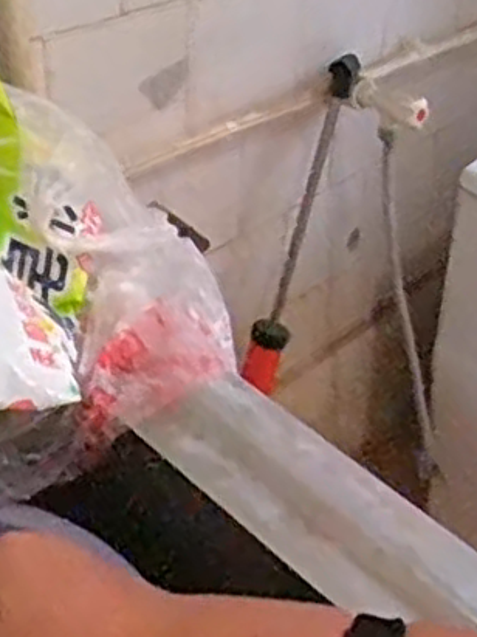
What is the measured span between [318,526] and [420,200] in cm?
55.8

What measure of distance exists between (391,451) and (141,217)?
78.0 centimetres

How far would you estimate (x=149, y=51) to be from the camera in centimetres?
79.1

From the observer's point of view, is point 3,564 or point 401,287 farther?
point 401,287

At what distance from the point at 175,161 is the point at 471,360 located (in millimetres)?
439

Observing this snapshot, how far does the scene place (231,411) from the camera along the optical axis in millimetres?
571

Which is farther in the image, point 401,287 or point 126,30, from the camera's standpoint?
point 401,287

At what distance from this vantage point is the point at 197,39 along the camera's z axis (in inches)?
32.50

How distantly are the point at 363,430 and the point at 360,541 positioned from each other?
83.9cm

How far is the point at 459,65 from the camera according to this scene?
1.31m

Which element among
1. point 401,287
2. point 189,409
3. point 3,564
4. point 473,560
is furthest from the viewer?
point 401,287

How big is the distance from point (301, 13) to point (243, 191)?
19.9cm

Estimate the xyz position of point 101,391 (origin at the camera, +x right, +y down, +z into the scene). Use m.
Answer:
(-0.083, 0.043, 0.582)

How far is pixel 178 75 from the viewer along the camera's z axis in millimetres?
831

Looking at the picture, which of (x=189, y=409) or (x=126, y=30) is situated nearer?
(x=189, y=409)

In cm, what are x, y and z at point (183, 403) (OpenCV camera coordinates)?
(-3.3, 5.1, 57.7)

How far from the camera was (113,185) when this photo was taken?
26.05 inches

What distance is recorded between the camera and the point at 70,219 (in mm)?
623

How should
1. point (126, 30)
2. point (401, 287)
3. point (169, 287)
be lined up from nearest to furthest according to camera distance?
point (169, 287), point (126, 30), point (401, 287)

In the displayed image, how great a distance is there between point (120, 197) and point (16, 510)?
0.731 feet

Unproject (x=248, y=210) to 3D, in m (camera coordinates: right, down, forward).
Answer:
(0.011, -0.119, 0.996)

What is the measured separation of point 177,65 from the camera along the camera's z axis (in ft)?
2.71

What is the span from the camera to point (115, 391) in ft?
1.91
